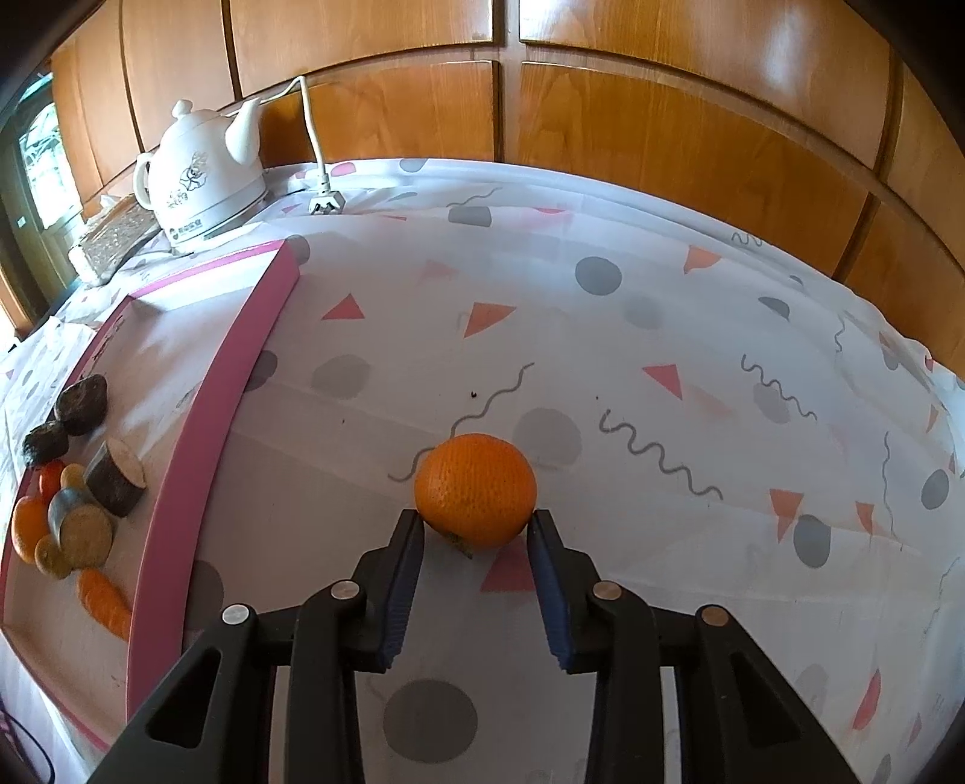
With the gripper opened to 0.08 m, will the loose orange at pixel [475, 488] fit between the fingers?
yes
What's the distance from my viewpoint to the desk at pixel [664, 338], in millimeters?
It's roughly 194 mm from the lens.
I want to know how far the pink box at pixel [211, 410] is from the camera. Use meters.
I'd estimate 0.133 m.
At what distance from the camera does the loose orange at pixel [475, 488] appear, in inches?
4.2 in from the camera.
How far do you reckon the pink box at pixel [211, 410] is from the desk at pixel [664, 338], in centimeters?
I'd say 23.8 cm.
